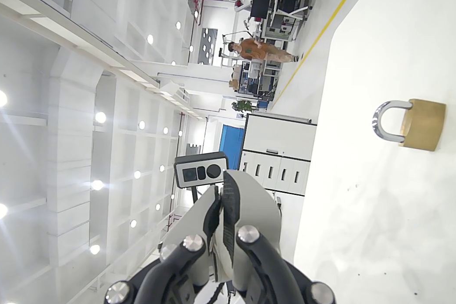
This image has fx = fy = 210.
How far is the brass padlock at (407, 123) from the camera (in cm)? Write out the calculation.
Actual size ≈ 4.3 cm
Opposite edges: (403, 146), (412, 99)
Size in the image = √((412 - 403)² + (146 - 99)²) = 48 px
Depth = focal length · actual size / size in the image = 210 · 4.3 / 48 = 18.8 cm
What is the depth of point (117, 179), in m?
4.37
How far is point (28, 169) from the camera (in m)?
2.77
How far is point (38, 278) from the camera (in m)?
3.03
